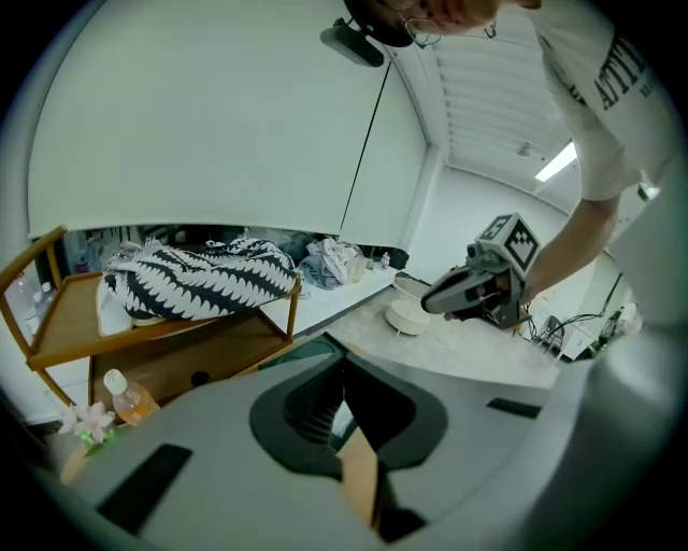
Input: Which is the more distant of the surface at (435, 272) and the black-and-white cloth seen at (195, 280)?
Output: The surface at (435, 272) is further.
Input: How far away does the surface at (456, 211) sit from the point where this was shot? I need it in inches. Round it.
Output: About 123 inches from the camera.
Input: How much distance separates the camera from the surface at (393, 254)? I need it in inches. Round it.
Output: The camera is 101 inches from the surface at (393, 254).
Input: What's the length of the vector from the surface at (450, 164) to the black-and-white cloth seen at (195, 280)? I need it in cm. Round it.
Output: It comes to 453 centimetres.
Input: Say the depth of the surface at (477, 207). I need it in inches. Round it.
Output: Roughly 113 inches.
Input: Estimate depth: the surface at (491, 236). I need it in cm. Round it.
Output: 18 centimetres or so.
